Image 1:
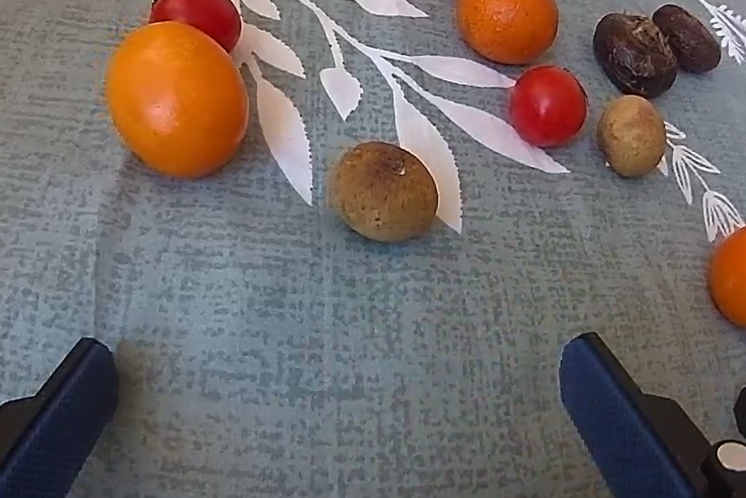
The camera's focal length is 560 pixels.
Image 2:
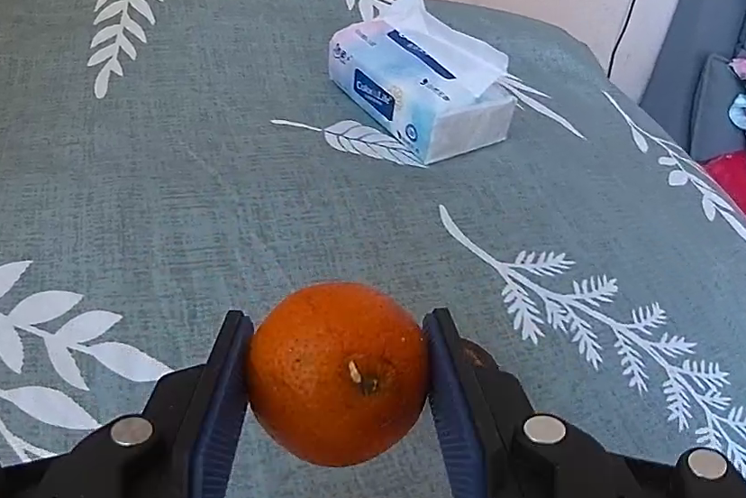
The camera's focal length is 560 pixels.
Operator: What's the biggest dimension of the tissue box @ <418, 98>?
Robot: Roughly 15.1 centimeters.
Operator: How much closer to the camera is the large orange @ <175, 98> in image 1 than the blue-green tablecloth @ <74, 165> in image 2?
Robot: 19.0 centimeters.
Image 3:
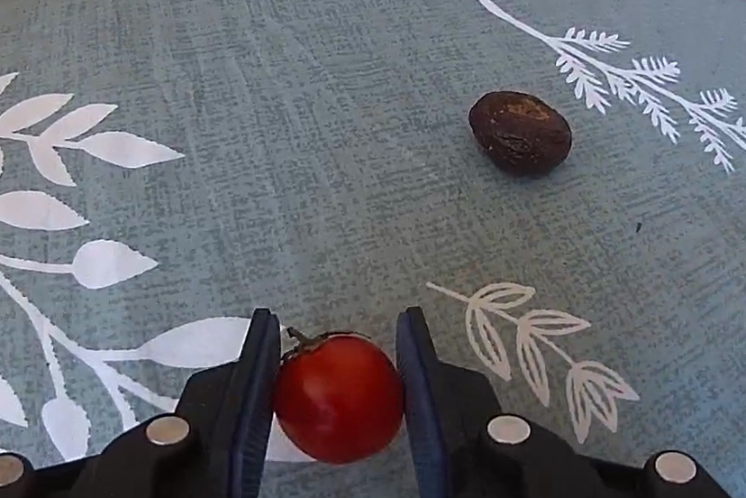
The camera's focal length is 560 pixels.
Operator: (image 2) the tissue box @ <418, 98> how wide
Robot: Roughly 9.4 centimeters.
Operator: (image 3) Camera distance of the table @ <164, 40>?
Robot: Roughly 24.7 centimeters.
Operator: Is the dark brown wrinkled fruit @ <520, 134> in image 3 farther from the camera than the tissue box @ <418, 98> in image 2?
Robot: No.
